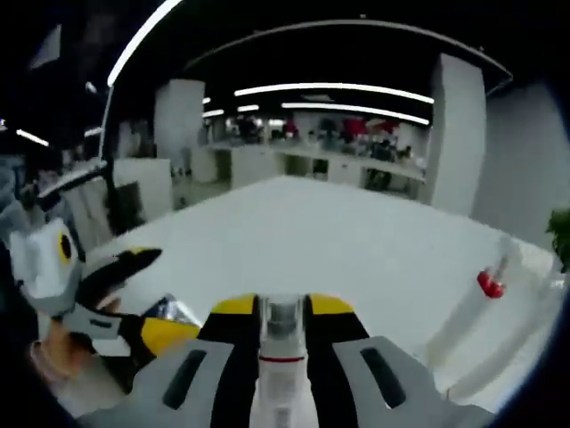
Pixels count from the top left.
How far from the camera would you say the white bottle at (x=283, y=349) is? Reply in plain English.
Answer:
The estimated depth of the white bottle at (x=283, y=349) from the camera is 9 centimeters.
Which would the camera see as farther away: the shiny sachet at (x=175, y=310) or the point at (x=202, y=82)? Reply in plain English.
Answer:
Between the shiny sachet at (x=175, y=310) and the point at (x=202, y=82), the greater distance from the camera belongs to the point at (x=202, y=82).
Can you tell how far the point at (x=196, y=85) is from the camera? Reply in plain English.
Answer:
The point at (x=196, y=85) sits 353 centimeters from the camera.
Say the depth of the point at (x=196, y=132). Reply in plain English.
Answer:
Looking through the camera, the point at (x=196, y=132) is about 391 centimeters away.
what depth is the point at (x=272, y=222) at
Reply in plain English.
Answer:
The camera sees the point at (x=272, y=222) at a depth of 50 centimeters.
